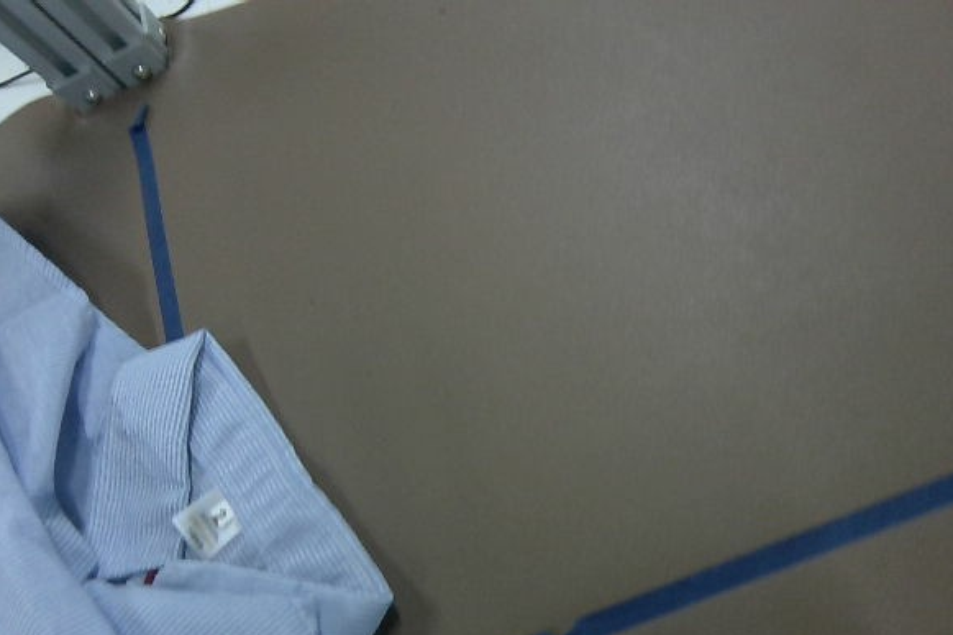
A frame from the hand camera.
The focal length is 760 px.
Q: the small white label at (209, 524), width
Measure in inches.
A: Approximately 1.0in
